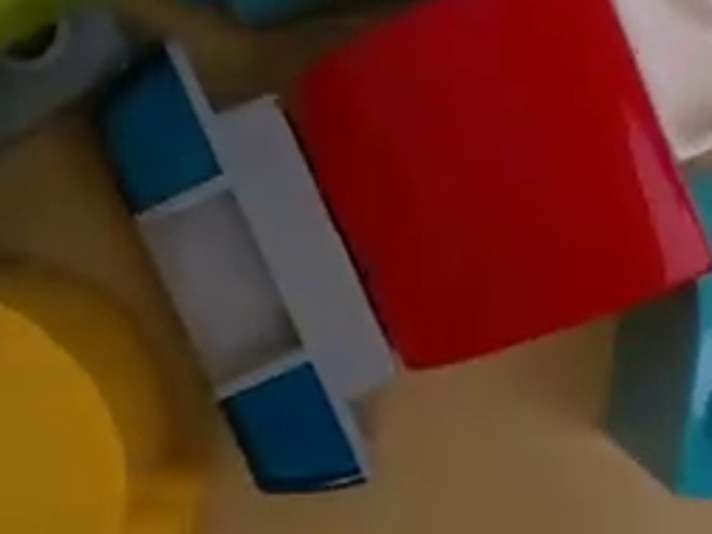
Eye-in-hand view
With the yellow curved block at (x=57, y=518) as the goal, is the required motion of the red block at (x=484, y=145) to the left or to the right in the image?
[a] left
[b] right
a
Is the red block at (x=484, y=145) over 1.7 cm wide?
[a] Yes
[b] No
a
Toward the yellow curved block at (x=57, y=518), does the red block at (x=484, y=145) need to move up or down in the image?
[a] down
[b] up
a
